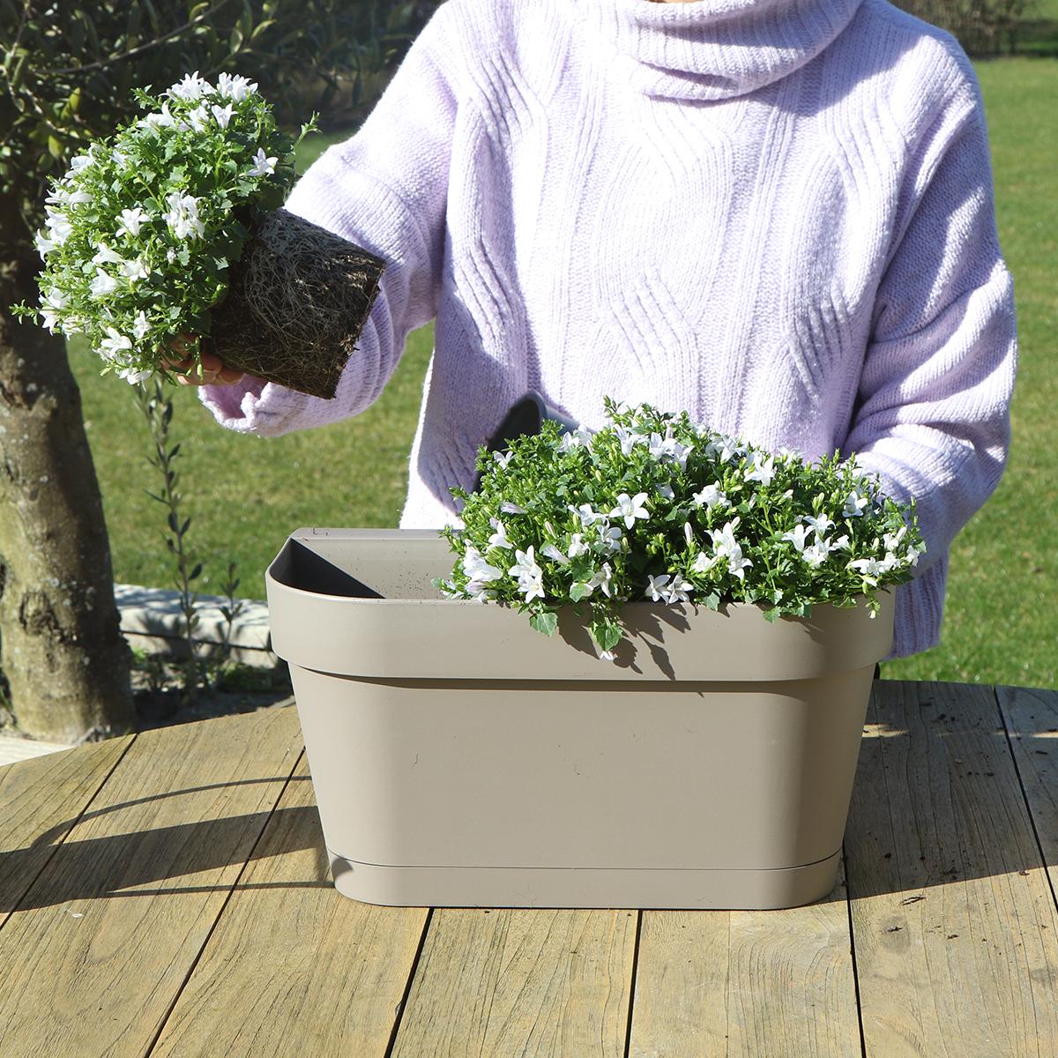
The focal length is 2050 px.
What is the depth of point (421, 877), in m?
1.52
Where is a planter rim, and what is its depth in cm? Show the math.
Position in the image: (511, 638)
Opposite edges: (270, 599), (883, 655)
Span in the image = √((883 - 270)² + (655 - 599)²) = 616 px
Real span ≈ 42.9 cm
Depth = focal length × real span / span in the image = 2050 × 42.9 / 616 = 142.8 cm
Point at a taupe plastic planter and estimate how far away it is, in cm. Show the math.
Position in the image: (564, 741)
Opposite edges: (297, 694), (852, 783)
Span in the image = √((852 - 297)² + (783 - 694)²) = 562 px
Real span ≈ 40.3 cm
Depth = focal length × real span / span in the image = 2050 × 40.3 / 562 = 147.0 cm
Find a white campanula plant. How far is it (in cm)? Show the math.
Position in the image: (670, 525)
Opposite edges: (445, 530), (920, 534)
Span in the image = √((920 - 445)² + (534 - 530)²) = 475 px
Real span ≈ 32.8 cm
Depth = focal length × real span / span in the image = 2050 × 32.8 / 475 = 141.6 cm
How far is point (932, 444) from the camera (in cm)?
177.2
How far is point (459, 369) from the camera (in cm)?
187.2
